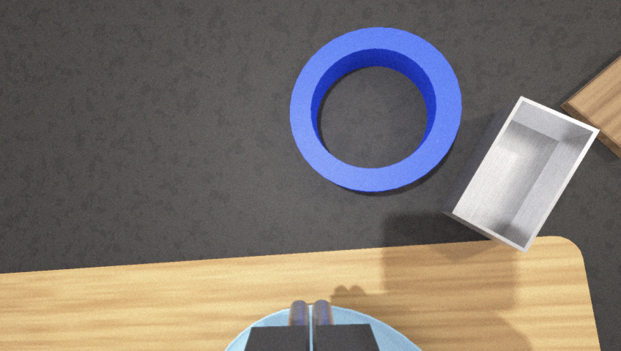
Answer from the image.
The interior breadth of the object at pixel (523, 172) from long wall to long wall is 3.7 centimeters.
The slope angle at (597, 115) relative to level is 0 degrees.
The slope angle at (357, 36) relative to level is 0 degrees.
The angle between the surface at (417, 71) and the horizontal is 90 degrees.
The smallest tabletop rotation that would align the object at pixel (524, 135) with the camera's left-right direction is 60 degrees.
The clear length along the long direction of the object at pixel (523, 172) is 7.0 centimeters.
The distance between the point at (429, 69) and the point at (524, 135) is 7.4 centimeters.
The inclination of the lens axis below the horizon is 78 degrees.
